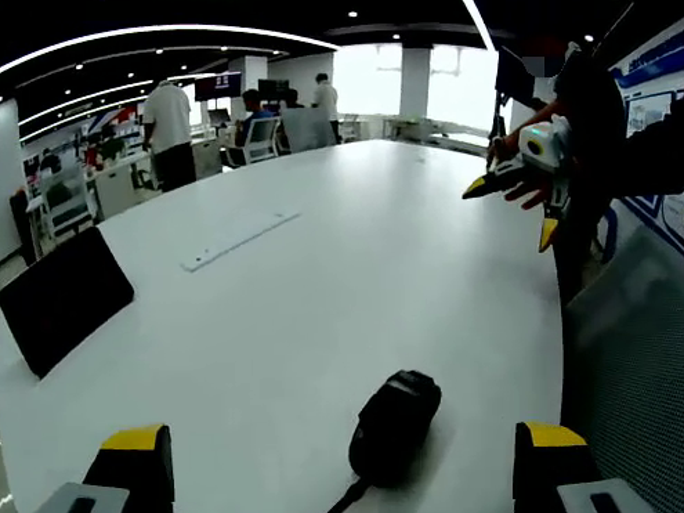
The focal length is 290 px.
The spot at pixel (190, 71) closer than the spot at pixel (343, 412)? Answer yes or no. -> No.
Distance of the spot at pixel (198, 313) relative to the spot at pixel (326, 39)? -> 681.0 centimetres.
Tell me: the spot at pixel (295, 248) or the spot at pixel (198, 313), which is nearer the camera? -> The spot at pixel (198, 313).
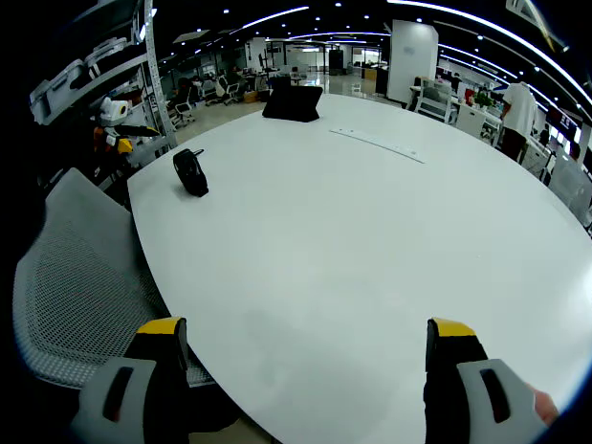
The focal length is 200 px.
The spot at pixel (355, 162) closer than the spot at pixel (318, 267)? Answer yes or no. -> No.
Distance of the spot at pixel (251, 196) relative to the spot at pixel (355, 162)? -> 24.5 centimetres.
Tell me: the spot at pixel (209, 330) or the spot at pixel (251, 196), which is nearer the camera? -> The spot at pixel (209, 330).
